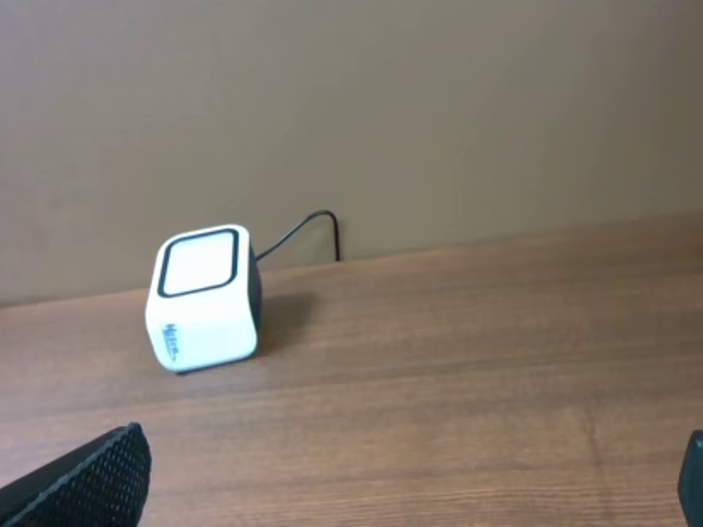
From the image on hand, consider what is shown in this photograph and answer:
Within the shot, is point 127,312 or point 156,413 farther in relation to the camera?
point 127,312

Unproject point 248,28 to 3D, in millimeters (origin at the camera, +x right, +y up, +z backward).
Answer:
(-101, 234, -559)

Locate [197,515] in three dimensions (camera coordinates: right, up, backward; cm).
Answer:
(-9.3, -15.4, -35.2)

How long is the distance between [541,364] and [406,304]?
0.16m

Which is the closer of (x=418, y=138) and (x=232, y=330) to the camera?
(x=232, y=330)

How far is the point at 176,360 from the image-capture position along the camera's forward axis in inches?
19.81

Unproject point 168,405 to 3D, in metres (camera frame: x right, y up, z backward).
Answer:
(-0.147, -0.115, -0.470)

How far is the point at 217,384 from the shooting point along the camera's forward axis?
1.583 feet

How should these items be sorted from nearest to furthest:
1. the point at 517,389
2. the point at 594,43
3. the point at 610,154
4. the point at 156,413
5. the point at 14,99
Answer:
the point at 517,389
the point at 156,413
the point at 594,43
the point at 610,154
the point at 14,99

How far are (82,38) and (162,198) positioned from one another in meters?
0.18

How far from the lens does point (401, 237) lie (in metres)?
0.64

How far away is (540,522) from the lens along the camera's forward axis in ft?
0.94

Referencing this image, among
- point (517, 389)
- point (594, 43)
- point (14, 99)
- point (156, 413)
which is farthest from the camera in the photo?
point (14, 99)

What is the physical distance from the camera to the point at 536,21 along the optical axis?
51.4 centimetres

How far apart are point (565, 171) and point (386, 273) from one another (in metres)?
0.23

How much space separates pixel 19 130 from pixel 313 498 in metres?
0.54

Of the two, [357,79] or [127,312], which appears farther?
[127,312]

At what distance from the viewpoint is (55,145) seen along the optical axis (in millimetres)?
648

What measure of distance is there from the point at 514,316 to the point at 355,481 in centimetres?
20.8

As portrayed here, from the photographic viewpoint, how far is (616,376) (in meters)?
0.38

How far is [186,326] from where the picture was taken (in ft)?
1.61

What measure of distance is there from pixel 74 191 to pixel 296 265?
0.872ft

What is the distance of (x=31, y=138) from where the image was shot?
0.65 meters
